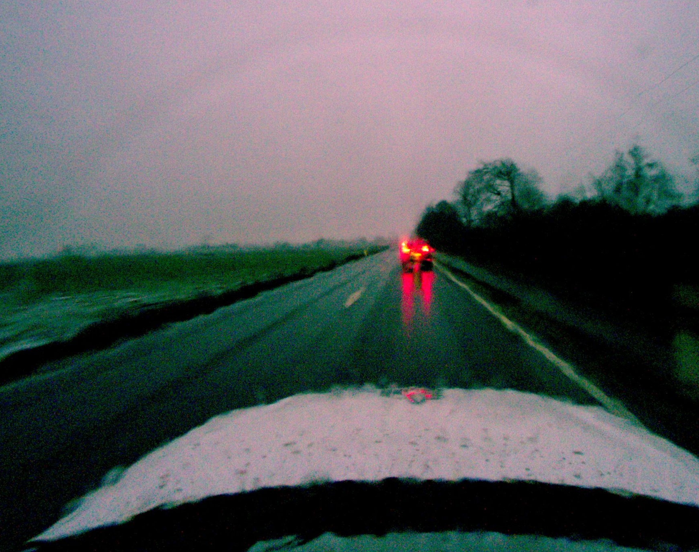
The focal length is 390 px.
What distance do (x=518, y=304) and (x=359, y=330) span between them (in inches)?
192

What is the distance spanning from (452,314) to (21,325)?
16.8m

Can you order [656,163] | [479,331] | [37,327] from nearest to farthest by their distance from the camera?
1. [479,331]
2. [37,327]
3. [656,163]

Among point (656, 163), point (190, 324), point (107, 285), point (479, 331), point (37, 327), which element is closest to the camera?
point (479, 331)

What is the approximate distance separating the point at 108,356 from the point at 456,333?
18.5 ft

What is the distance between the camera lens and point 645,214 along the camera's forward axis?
10.0 meters

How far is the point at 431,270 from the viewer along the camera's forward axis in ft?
71.4

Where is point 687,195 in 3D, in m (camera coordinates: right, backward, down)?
(23.97, -24.23, -5.52)

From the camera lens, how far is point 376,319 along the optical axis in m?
7.95

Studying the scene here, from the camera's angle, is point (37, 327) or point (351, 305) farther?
point (37, 327)

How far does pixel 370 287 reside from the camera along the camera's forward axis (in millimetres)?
13482

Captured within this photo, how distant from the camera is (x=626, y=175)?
45.2m

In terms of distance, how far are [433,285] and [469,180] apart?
22373 mm

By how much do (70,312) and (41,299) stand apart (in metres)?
8.08

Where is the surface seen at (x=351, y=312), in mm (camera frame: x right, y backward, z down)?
(103, -8835, 797)

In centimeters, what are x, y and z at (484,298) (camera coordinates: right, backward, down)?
(355, -988, 60)

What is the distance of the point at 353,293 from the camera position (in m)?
11.2

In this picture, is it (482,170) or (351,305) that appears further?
(482,170)

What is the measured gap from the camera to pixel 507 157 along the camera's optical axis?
3631cm

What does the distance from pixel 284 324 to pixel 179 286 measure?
2368 centimetres

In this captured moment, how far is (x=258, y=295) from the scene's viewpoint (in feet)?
45.3

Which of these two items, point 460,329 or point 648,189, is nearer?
point 460,329

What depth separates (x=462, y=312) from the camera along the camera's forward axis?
27.6 ft
